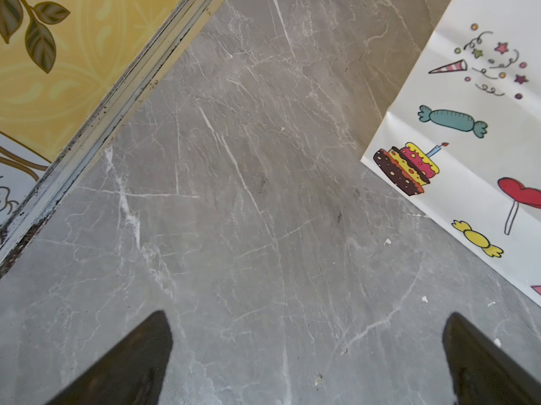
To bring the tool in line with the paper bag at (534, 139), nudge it right.
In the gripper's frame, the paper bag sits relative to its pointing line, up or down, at 0.039 meters up.
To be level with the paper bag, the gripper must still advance 0.066 meters.
